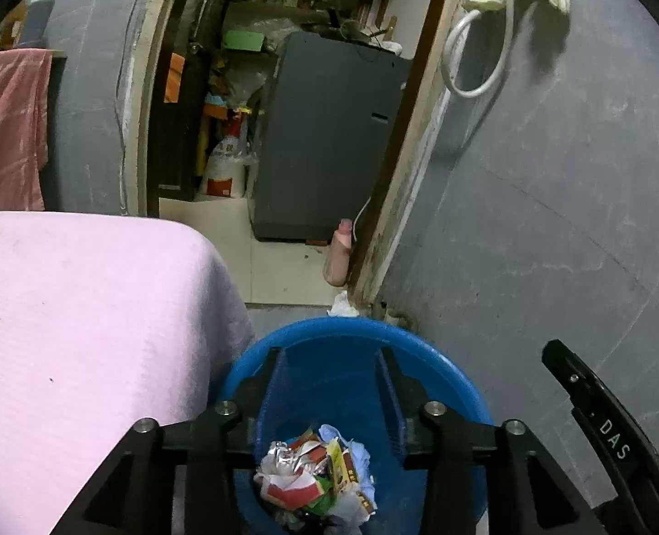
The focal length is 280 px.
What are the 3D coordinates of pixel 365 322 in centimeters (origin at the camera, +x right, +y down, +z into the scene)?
(4.1, 6.3, 31.4)

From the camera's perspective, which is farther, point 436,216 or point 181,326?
point 436,216

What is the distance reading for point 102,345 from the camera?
0.298 feet

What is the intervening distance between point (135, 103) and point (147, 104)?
0.04 metres

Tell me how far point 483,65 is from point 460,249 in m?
0.52

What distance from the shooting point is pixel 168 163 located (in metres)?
1.21

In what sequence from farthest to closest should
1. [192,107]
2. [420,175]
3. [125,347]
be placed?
[192,107]
[420,175]
[125,347]

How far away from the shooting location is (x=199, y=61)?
96.1 centimetres

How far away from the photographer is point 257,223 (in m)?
1.09

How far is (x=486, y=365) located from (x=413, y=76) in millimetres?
782

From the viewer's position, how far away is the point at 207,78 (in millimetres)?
1049

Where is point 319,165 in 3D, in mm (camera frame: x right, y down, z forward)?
(-36, -386, 1006)

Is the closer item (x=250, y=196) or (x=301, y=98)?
(x=301, y=98)

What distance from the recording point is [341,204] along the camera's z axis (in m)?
1.12

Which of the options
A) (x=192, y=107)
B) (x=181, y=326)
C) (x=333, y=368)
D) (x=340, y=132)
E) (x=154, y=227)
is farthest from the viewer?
(x=192, y=107)

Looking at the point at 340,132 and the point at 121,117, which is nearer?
the point at 121,117

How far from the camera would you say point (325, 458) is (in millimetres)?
341

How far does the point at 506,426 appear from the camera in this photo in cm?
6.2

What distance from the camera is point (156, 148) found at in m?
0.60

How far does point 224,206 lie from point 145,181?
2.558 ft

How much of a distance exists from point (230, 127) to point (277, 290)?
0.99 meters

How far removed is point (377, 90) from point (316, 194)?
48.1cm

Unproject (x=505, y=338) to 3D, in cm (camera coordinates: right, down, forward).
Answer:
(37.8, 14.6, 50.2)
